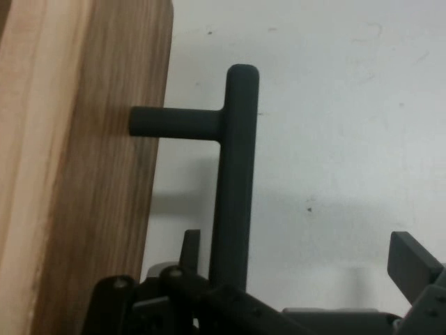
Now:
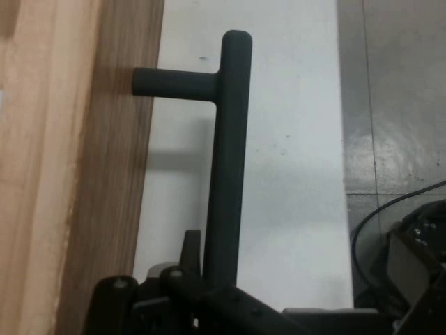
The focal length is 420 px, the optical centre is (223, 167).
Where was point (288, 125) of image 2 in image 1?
out of view
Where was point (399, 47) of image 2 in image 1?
out of view
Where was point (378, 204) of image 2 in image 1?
out of view
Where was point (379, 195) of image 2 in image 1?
out of view
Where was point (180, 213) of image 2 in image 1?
out of view
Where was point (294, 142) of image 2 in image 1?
out of view
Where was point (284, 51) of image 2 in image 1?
out of view
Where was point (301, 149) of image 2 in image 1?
out of view
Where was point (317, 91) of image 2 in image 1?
out of view
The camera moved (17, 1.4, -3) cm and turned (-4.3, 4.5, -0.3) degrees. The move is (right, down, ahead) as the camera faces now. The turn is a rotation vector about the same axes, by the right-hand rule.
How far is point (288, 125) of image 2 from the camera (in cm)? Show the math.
In image 1: out of view, so can't triangulate
Estimated depth ≈ 27.5 cm
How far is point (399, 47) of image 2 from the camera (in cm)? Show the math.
In image 1: out of view, so can't triangulate
Estimated depth ≈ 96.0 cm
